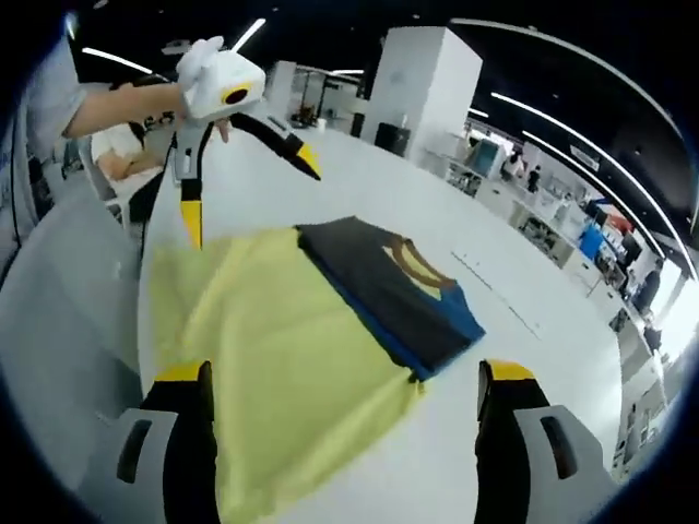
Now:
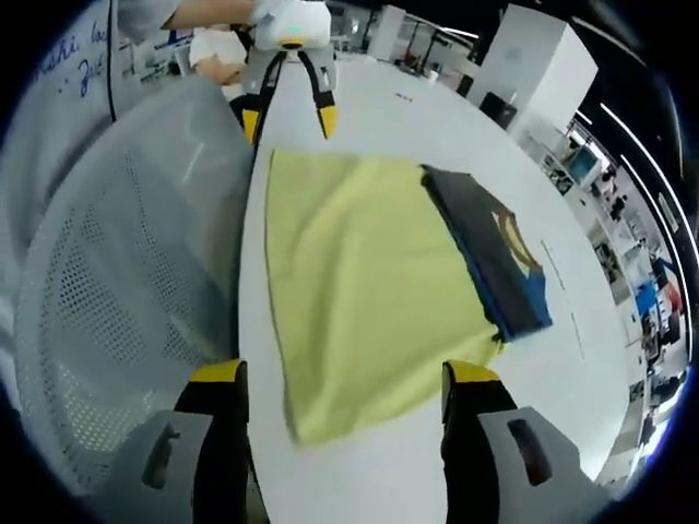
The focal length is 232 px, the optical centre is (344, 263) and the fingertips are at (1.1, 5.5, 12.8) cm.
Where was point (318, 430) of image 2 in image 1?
[236, 510]
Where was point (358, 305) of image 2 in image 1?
[245, 391]
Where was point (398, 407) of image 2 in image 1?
[313, 479]
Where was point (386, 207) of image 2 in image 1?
[259, 283]
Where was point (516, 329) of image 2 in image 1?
[434, 361]
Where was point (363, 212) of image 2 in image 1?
[237, 295]
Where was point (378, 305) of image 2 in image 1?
[264, 386]
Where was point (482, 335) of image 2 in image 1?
[393, 382]
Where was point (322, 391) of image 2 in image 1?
[230, 478]
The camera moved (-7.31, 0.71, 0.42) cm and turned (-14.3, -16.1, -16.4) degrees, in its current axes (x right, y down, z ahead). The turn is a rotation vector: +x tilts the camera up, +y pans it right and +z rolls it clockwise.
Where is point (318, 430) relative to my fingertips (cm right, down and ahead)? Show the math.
Match in image 1: (236, 510)
Lens distortion: too large to triangulate
Depth ≈ 14.6 cm
Right of the camera ≈ -2.1 cm
Down from the camera ≈ 13.1 cm
From the fingertips = (right, down, depth) - fingertips = (-2.1, 13.1, 14.6) - (1.1, 5.5, 12.8) = (-3.2, 7.6, 1.8) cm
Between the fingers? no
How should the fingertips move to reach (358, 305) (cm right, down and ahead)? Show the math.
Match in image 1: (245, 391)
Lens distortion: too large to triangulate
Depth ≈ 21.3 cm
Right of the camera = (x - centre x) * depth / focal length = (358 - 344) * 21.3 / 232 = 1.3 cm
Down from the camera = (y - centre y) * depth / focal length = (305 - 263) * 21.3 / 232 = 3.9 cm
From the fingertips = (right, down, depth) - fingertips = (1.3, 3.9, 21.3) - (1.1, 5.5, 12.8) = (0.2, -1.6, 8.5) cm
Between the fingers? no
